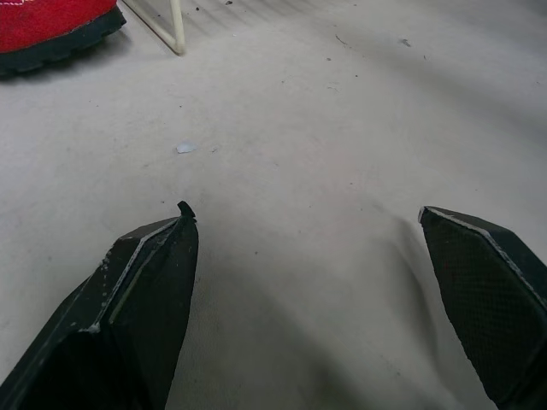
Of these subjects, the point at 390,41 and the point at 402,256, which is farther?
the point at 390,41

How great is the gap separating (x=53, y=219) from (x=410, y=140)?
0.450 feet

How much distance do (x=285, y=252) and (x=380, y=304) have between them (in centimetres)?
3.2

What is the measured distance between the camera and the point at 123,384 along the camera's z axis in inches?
2.37

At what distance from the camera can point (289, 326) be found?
93 millimetres

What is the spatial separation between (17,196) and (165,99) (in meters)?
0.067

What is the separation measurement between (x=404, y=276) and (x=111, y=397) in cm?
8.4

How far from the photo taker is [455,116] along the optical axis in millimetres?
155

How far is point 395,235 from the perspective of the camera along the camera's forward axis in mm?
114

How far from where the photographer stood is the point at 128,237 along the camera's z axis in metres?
0.073

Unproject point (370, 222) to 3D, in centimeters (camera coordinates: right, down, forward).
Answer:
(3.3, 0.7, 11.6)

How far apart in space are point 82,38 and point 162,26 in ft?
0.155

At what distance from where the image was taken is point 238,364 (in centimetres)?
8.6

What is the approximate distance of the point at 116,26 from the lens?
15.3 centimetres

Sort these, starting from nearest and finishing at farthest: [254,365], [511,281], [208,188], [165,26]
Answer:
[511,281], [254,365], [208,188], [165,26]

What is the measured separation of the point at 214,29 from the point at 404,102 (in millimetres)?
111

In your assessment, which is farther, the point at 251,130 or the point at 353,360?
the point at 251,130

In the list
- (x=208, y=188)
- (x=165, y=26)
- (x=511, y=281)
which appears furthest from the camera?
(x=165, y=26)

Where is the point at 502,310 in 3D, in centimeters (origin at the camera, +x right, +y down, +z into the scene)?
(4.5, 2.1, 6.5)

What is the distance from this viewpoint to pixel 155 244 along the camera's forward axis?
0.239 ft

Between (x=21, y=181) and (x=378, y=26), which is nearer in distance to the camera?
(x=21, y=181)

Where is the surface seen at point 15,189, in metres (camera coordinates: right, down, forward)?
(-0.087, -0.004, 0.112)

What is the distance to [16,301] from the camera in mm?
91
